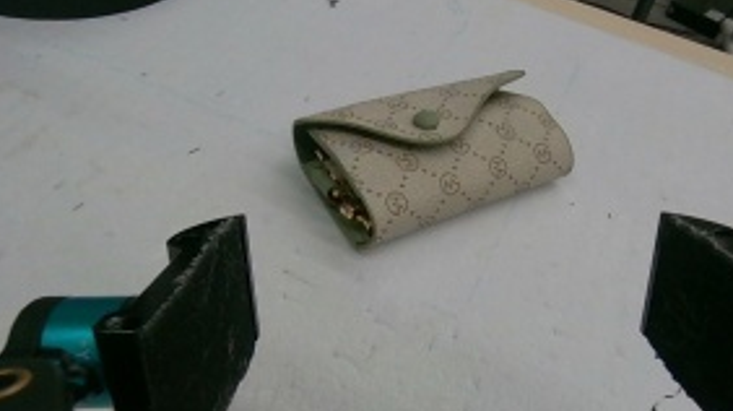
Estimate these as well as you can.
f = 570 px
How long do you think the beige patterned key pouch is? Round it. 10 centimeters.
